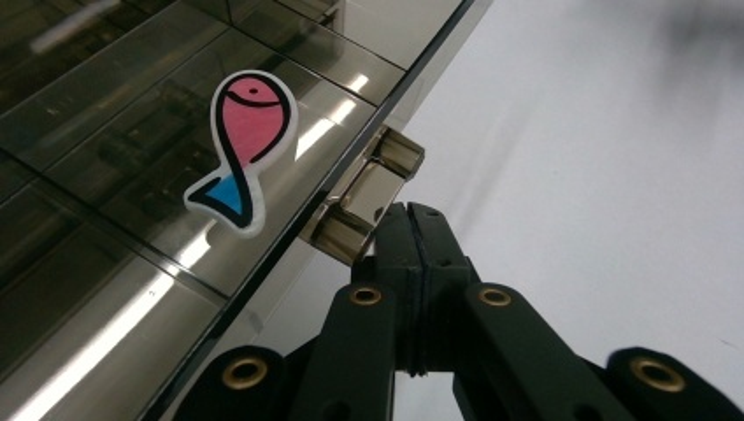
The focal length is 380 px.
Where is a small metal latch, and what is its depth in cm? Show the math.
Pixel: (337, 232)
Opposite edges: (326, 252), (403, 137)
Size in pixels = sqrt((403 - 326)^2 + (252 - 137)^2) = 138 px
Actual size ≈ 3.5 cm
Distance = focal length * actual size / size in pixels = 380 * 3.5 / 138 = 9.6 cm
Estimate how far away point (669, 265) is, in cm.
18.7
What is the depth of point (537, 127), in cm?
22.0
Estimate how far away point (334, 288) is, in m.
0.159
